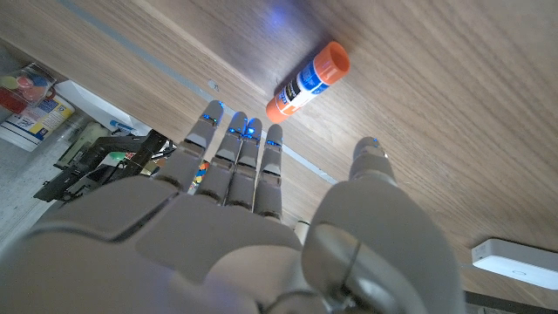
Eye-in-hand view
Across, is the glue stick bigger than 4 cm? True or false?
=> false
How far does the glue stick extend at its longest? Tell me briefly.
=> In the real world, the longest dimension of the glue stick is about 10.4 cm.
Please tell me the depth of the glue stick as seen from the camera. Tell me briefly.
=> The range from the camera to the glue stick is 17.6 cm.
